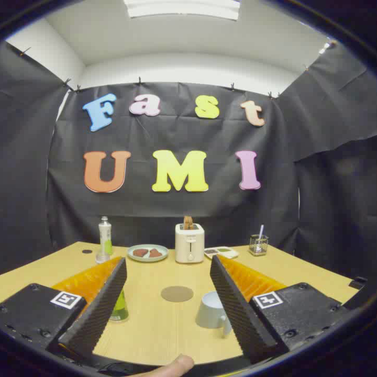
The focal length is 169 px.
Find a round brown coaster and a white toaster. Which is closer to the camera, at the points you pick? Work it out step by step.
Round brown coaster: pixel (177, 294), depth ≈ 41.2 cm
White toaster: pixel (189, 242), depth ≈ 69.0 cm
Compare the depths: 41.2 < 69.0
Answer: round brown coaster
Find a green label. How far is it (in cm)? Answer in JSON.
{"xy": [109, 246], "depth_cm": 76.1}
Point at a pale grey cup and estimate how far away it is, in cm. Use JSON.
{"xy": [210, 310], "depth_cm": 25.4}
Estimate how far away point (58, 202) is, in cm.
96.9
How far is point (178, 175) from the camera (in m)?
1.075
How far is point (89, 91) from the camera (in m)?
1.075
